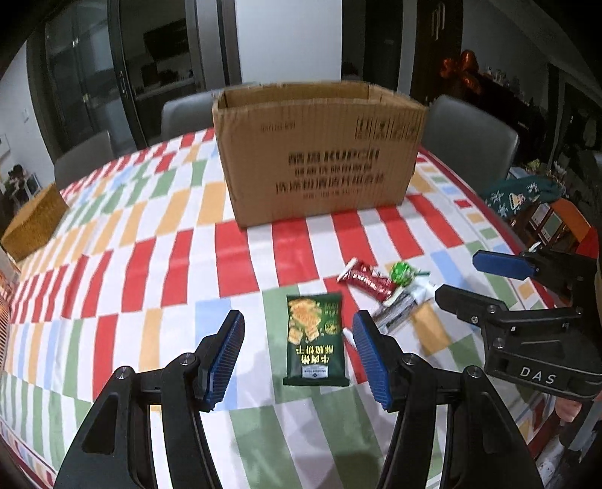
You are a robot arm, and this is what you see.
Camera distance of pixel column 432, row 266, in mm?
237 millimeters

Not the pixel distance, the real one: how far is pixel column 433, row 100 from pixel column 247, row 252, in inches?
109.3 inches

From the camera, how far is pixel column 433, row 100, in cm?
179.4 centimeters

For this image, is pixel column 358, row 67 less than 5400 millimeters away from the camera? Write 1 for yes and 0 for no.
1

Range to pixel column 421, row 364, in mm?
69 millimeters

